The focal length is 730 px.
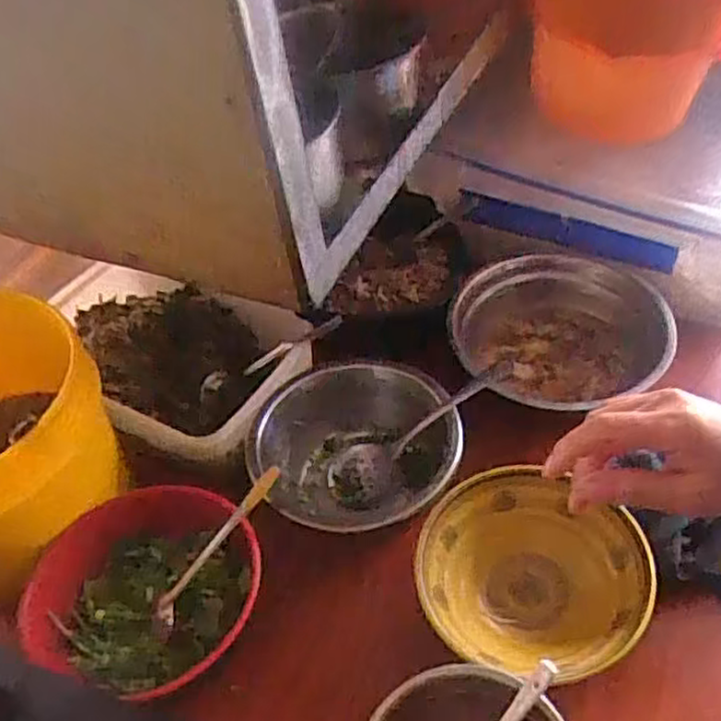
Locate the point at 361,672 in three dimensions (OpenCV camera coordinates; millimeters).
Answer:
(1, 249, 568)

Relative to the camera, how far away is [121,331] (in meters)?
0.721

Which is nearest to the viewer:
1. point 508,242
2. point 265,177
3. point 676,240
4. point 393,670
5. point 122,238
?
point 265,177

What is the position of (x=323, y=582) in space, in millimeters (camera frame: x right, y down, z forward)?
(-30, 186, 604)

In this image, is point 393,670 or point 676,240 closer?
point 393,670

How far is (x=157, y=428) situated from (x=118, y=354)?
0.394 ft

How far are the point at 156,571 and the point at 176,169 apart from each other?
1.061ft

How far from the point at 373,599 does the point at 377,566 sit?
0.091ft

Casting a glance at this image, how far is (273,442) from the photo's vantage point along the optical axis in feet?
2.228

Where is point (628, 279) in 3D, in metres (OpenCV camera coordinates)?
(0.280, -0.085, 0.739)

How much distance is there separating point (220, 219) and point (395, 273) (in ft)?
1.011

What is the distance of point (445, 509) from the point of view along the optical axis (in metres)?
0.572

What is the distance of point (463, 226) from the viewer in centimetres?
76.3

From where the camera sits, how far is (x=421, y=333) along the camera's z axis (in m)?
0.744

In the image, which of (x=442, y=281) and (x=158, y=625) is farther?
(x=442, y=281)

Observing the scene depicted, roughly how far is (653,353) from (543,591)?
0.295 meters

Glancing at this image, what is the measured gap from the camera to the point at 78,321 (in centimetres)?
77.1

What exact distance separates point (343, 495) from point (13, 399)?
30.2 centimetres

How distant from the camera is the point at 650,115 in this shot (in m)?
0.770

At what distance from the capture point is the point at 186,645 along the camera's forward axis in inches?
21.79

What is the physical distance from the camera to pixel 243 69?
0.358 m

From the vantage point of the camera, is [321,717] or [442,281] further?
[442,281]

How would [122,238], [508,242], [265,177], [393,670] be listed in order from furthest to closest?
1. [508,242]
2. [393,670]
3. [122,238]
4. [265,177]
